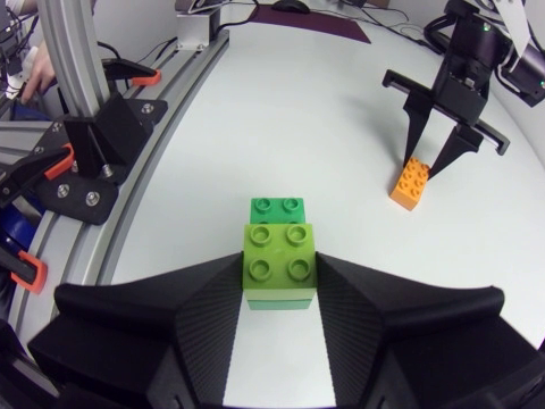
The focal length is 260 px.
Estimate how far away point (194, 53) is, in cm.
34.7
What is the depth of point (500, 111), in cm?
57.1
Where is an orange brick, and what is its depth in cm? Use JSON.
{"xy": [405, 193], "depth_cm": 26.6}
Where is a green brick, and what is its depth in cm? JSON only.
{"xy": [275, 210], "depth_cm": 14.6}
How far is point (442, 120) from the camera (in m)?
0.419
